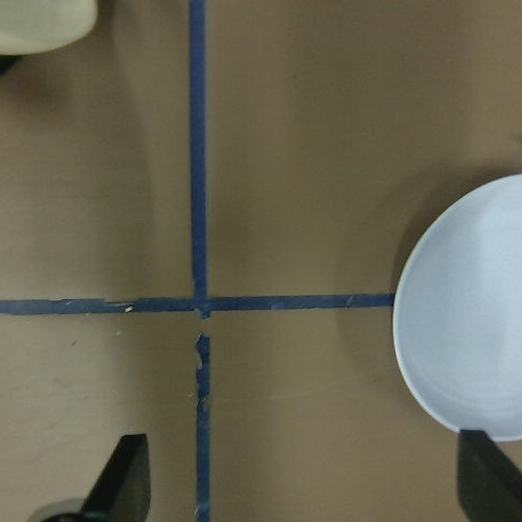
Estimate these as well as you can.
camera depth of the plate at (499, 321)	38.9 centimeters
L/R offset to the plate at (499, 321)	Right: 17.1 centimeters
